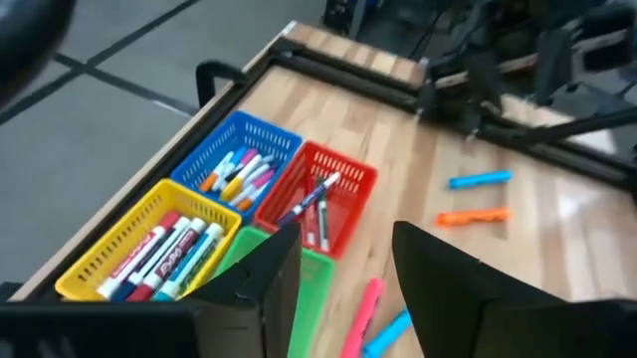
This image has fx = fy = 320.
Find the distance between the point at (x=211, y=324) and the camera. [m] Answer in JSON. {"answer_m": 0.038}
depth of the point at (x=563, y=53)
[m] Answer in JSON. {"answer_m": 0.308}
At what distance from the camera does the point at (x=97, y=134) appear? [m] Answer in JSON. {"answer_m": 1.568}
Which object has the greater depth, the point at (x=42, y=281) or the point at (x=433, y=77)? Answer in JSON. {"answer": "point at (x=433, y=77)"}
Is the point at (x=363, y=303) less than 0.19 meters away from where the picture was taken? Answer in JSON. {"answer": false}
